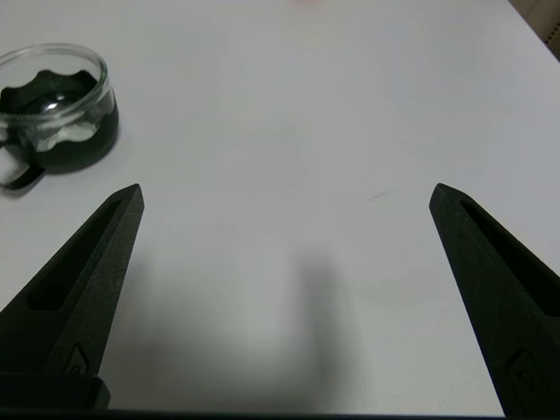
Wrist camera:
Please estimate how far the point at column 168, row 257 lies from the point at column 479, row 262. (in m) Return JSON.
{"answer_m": 0.162}
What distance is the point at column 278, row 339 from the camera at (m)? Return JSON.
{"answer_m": 0.192}
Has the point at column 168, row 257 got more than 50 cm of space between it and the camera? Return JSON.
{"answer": false}
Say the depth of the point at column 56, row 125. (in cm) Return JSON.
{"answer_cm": 20.1}
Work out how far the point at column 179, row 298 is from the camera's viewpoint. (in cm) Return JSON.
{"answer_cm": 19.8}
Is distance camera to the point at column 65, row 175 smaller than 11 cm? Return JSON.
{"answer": false}
